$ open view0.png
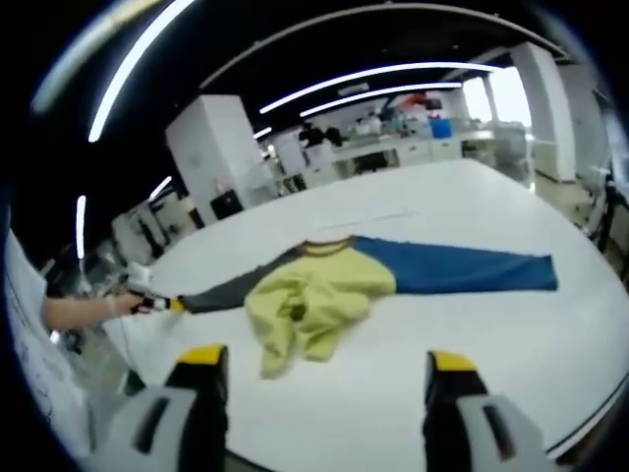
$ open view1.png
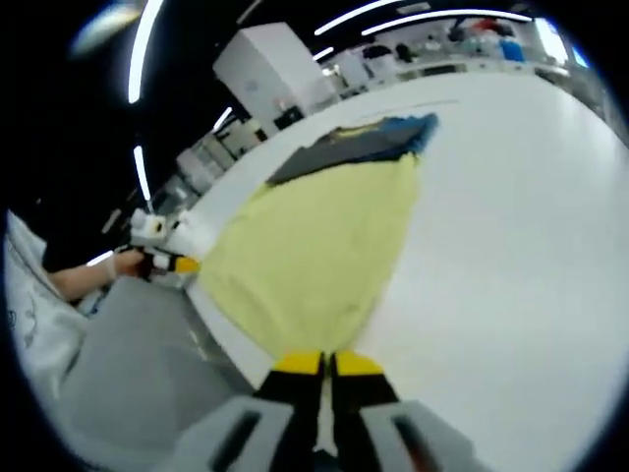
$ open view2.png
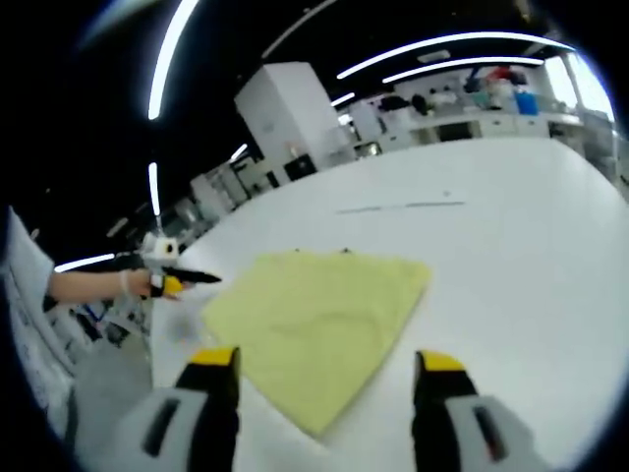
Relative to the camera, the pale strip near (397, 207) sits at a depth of 0.378m.
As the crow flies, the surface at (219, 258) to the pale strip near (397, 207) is 0.599m.
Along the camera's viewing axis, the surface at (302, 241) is 0.442m out.
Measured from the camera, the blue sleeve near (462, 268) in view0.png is 0.288m away.
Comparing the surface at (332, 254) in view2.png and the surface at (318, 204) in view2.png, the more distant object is the surface at (318, 204) in view2.png.
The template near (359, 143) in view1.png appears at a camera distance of 0.315m.
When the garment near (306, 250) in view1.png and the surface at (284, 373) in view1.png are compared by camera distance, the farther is the garment near (306, 250) in view1.png.
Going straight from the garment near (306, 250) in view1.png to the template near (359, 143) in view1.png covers 0.232m.
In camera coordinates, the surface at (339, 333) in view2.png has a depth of 0.195m.
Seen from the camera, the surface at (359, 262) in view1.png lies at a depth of 0.160m.
